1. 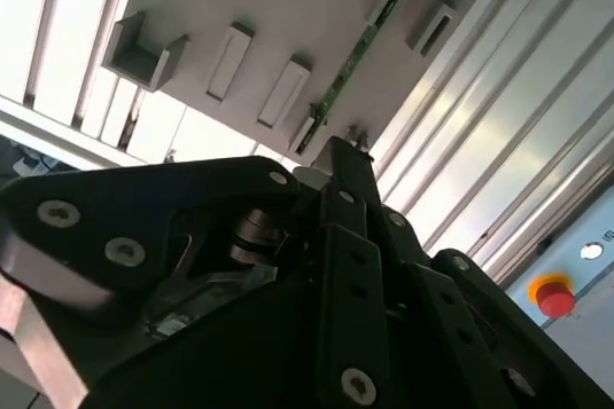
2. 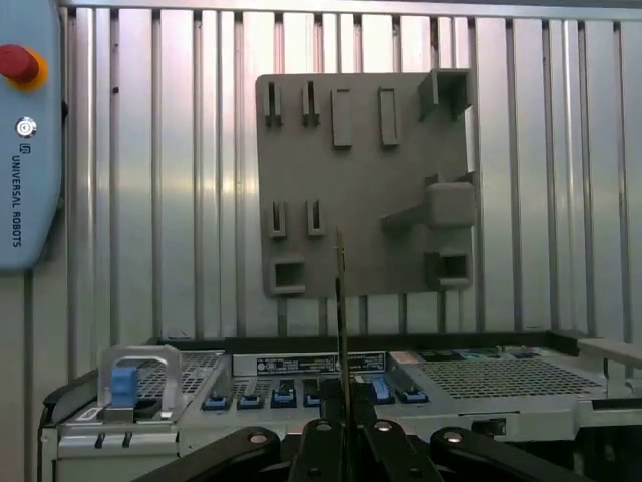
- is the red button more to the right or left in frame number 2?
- Left
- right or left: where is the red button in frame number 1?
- Right
